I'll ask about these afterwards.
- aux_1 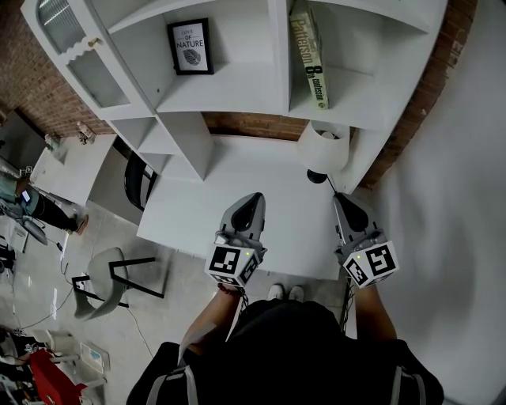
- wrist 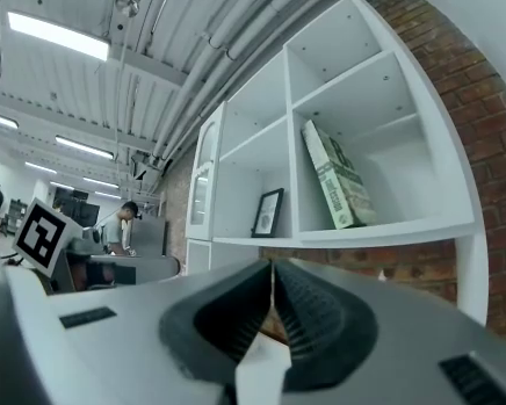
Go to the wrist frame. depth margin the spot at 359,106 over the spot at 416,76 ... 7.0 inches
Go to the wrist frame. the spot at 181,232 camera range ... 80.3 inches
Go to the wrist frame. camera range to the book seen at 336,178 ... 11.8 inches
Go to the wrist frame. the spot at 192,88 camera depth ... 53.2 inches
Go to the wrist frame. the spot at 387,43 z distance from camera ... 7.6 inches
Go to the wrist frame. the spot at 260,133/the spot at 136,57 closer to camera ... The spot at 260,133
